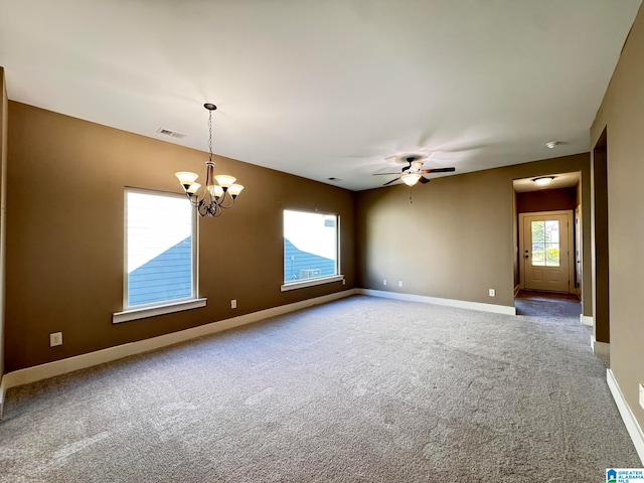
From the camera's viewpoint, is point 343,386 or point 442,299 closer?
point 343,386

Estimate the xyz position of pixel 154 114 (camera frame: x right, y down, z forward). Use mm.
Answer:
(-1797, -1365, 2973)

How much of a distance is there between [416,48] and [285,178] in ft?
12.2

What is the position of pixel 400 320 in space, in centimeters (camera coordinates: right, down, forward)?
(134, 134, 470)

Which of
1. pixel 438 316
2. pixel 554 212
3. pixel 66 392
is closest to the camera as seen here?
pixel 66 392

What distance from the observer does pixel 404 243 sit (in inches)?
255

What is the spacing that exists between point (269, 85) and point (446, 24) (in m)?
1.43

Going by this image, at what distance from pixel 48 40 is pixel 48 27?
0.16m

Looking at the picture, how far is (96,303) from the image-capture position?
123 inches

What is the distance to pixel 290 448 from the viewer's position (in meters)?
1.78

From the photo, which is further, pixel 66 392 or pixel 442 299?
pixel 442 299

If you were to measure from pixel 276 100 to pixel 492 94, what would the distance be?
204 cm

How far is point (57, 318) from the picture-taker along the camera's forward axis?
2889mm

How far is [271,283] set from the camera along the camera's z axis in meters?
5.09

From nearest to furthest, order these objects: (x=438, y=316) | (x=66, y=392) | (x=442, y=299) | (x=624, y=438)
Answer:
1. (x=624, y=438)
2. (x=66, y=392)
3. (x=438, y=316)
4. (x=442, y=299)

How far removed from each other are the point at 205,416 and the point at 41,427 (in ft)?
3.77

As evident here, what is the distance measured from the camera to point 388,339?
378cm

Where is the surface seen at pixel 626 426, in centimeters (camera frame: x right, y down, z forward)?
(212, 129, 193)

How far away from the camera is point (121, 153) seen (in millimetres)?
3344

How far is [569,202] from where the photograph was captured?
680 cm

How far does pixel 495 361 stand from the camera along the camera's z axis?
3.05 m

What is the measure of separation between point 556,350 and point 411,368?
6.36ft

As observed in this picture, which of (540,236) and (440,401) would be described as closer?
(440,401)
